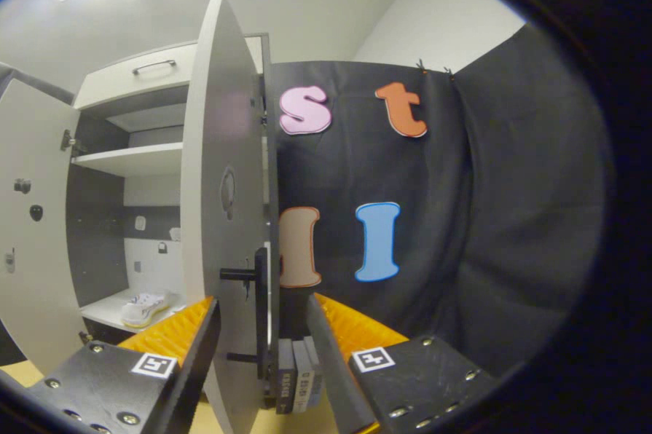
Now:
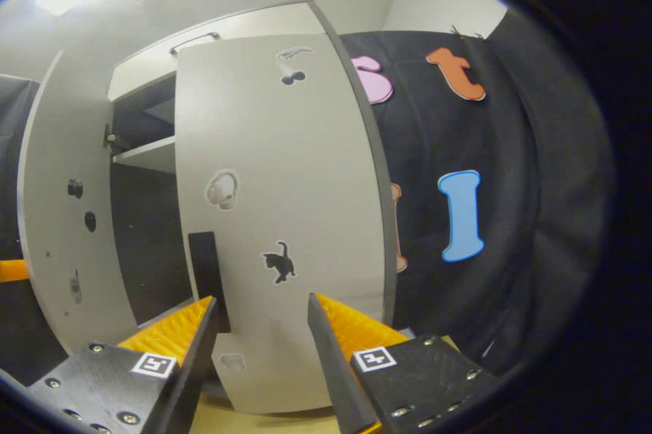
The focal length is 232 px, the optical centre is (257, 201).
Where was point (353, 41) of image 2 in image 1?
[311, 70]
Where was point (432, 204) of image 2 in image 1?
[346, 230]
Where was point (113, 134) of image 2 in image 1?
[74, 138]
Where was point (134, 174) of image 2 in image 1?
[90, 175]
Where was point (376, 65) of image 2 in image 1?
[322, 95]
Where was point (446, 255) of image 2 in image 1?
[358, 275]
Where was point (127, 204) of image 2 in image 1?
[79, 202]
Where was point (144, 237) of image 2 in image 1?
[90, 231]
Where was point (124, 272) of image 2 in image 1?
[70, 260]
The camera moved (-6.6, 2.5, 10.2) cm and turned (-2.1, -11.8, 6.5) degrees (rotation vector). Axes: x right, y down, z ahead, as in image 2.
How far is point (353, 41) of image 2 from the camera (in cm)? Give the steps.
In image 1: (311, 70)
Lens distortion: too large to triangulate
Estimated depth ≈ 66.6 cm
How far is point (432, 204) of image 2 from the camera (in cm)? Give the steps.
In image 1: (346, 230)
Lens distortion: too large to triangulate
Estimated depth ≈ 54.1 cm
